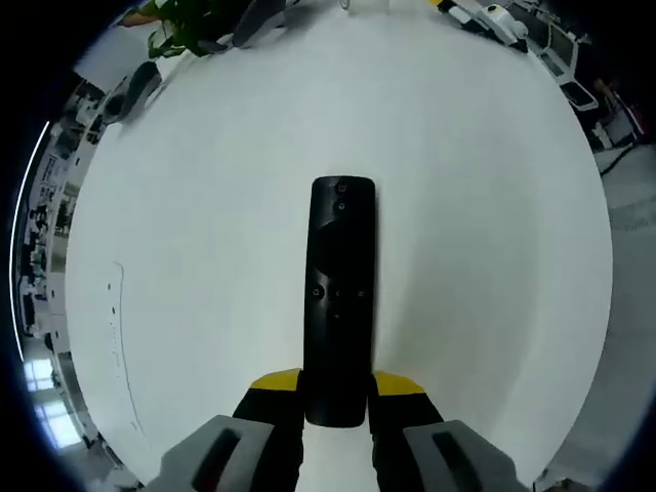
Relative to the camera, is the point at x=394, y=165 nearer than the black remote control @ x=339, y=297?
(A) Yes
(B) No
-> B
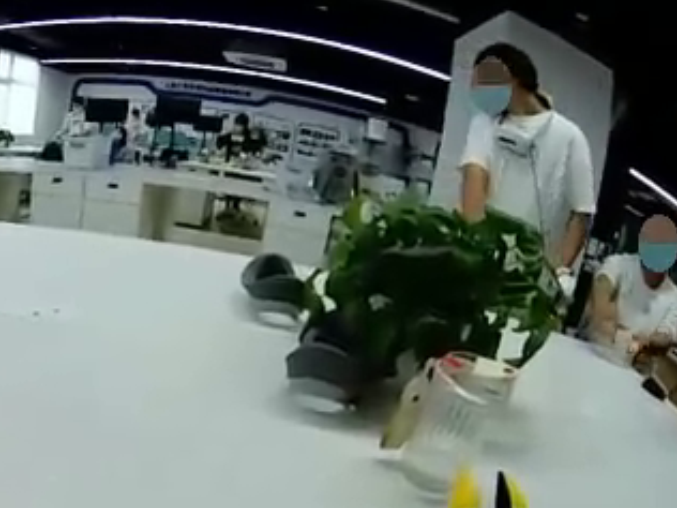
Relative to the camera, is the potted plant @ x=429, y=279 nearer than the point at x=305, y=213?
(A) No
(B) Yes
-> B
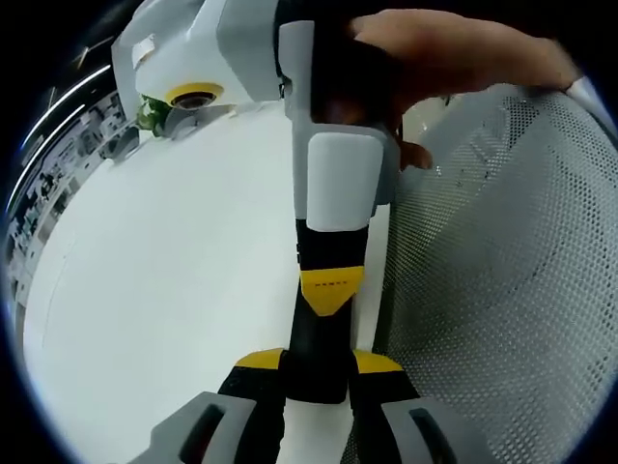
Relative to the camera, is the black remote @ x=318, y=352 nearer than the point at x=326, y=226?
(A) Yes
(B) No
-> B
